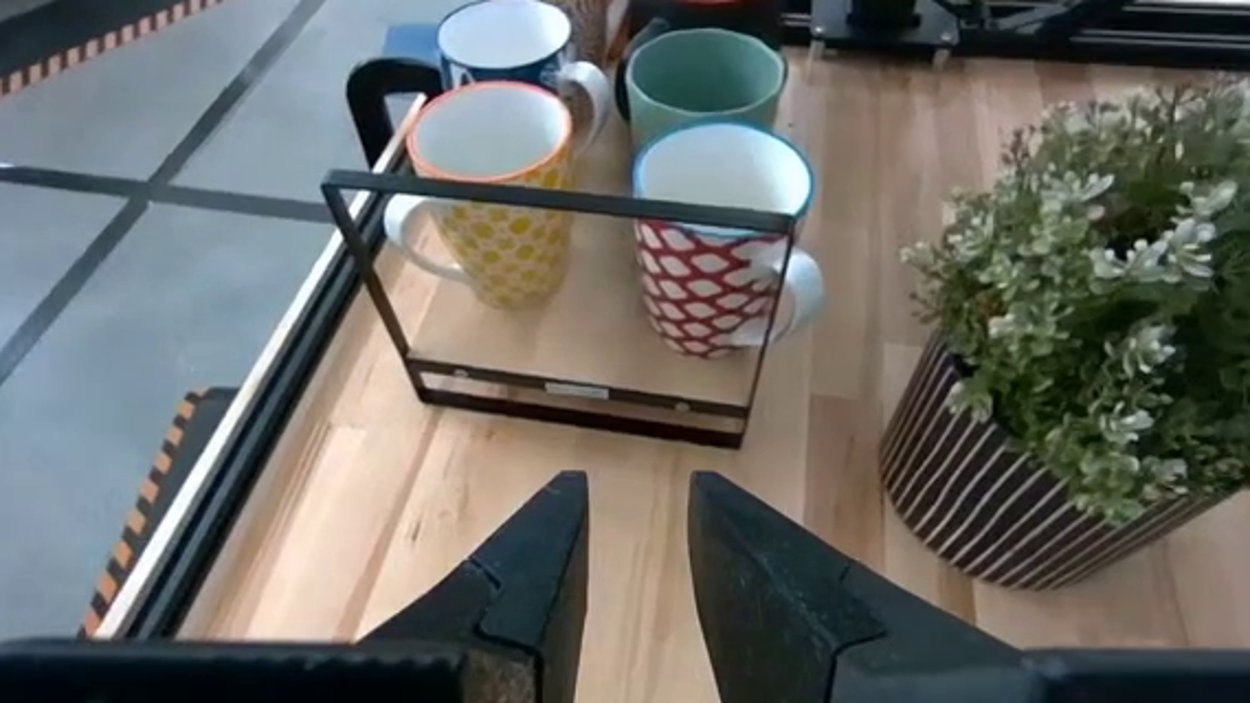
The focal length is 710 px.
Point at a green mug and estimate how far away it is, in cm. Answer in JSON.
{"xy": [704, 77], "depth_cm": 44.4}
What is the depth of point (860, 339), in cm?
46.7
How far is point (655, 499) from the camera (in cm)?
41.0
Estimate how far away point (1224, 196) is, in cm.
20.9
